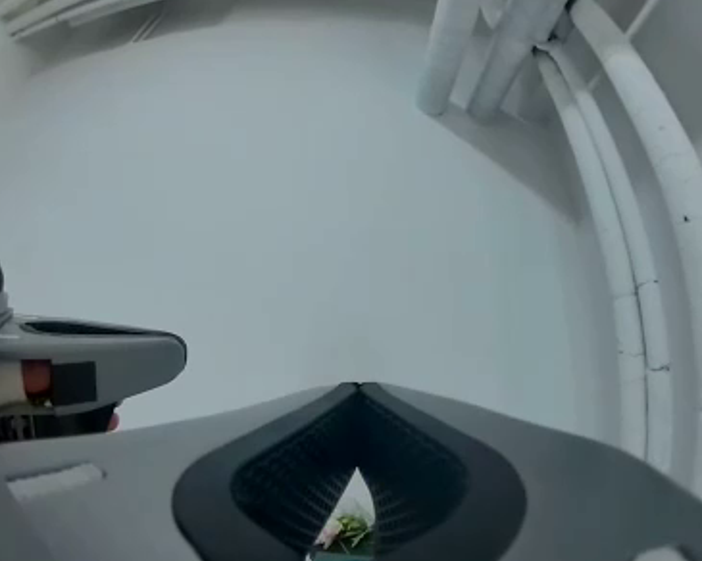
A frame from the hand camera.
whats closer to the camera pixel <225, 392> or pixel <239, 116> pixel <225, 392>
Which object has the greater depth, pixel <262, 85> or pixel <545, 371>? Looks like pixel <262, 85>.
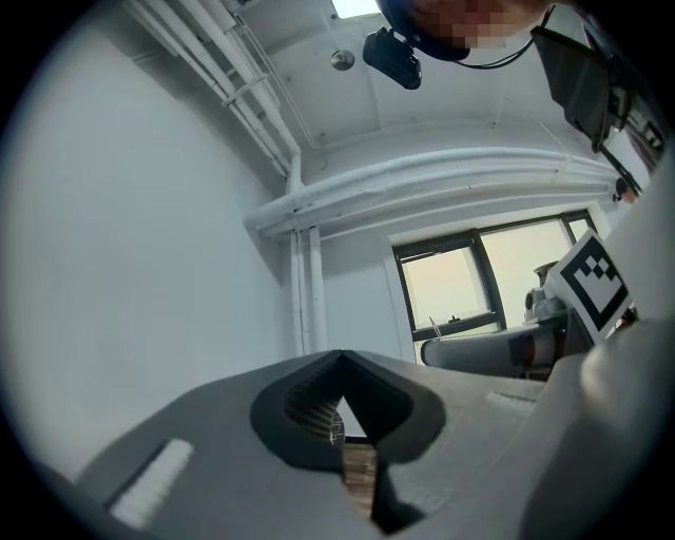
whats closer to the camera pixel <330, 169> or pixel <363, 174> pixel <363, 174>
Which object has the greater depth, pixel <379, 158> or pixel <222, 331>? Looks like pixel <379, 158>.
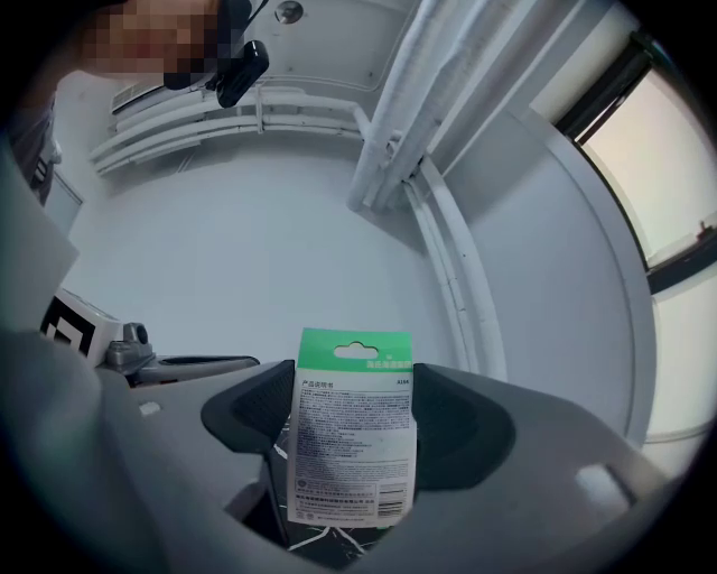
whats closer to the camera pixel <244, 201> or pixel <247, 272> pixel <247, 272>
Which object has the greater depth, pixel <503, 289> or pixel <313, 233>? Looks like pixel <313, 233>.
